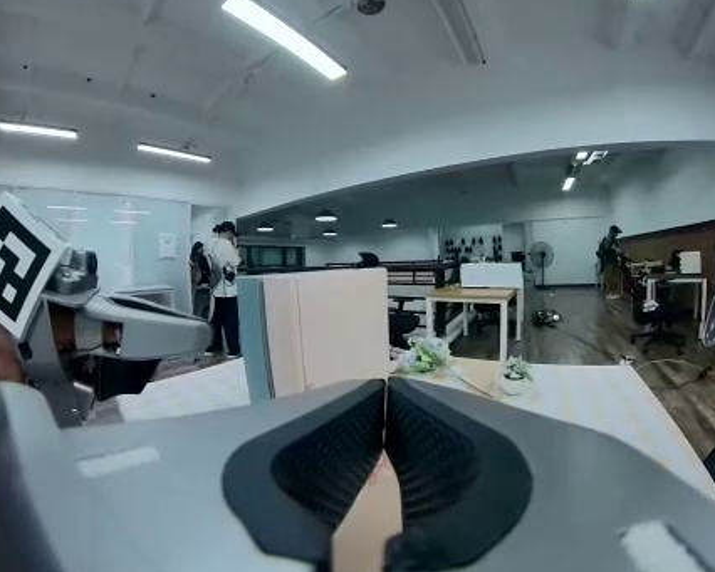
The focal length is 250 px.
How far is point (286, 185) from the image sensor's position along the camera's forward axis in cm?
425.7

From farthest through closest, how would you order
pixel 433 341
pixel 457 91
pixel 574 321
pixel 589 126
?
pixel 574 321 → pixel 457 91 → pixel 589 126 → pixel 433 341

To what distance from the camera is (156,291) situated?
385.6 centimetres

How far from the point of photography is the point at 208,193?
15.852 ft

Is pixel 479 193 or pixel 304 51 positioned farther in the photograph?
pixel 479 193

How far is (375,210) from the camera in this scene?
5811 millimetres

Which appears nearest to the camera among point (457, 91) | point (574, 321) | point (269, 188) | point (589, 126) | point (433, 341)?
point (433, 341)

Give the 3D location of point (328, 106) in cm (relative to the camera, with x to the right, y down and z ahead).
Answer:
(-52.9, -281.2, 342.9)

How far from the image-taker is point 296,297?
320 mm

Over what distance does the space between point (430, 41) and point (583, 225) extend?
4694 mm

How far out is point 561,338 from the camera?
2.58m

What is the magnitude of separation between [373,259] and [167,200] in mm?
4377

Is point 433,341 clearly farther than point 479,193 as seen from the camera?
No

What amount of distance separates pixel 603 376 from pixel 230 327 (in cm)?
311.8

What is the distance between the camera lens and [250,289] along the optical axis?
0.35m

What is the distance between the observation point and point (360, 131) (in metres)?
3.16

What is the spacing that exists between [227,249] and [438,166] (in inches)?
101.43

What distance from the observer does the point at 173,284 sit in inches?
177.45

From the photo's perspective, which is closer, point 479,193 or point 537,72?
point 537,72

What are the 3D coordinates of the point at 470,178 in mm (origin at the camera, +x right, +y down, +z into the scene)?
(2525, -2392, 4998)

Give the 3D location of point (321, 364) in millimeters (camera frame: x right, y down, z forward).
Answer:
(-53, 114, 364)

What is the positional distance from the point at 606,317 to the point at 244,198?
710.0 centimetres

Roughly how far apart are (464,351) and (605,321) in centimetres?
237.8
